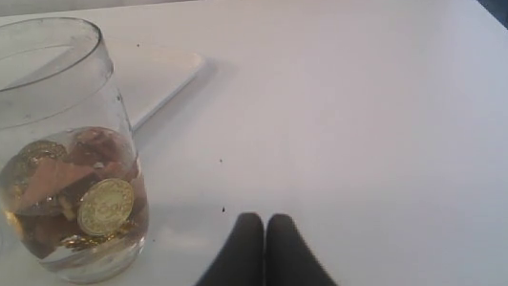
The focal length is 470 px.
what sideways move puts the gripper in line with the cup near (41, 122)? [cm] Return JSON. Count right as positive. Answer: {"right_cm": -10.1}
Estimate the distance between the camera and the cup near (41, 122). [cm] Return JSON. Answer: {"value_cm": 22.1}
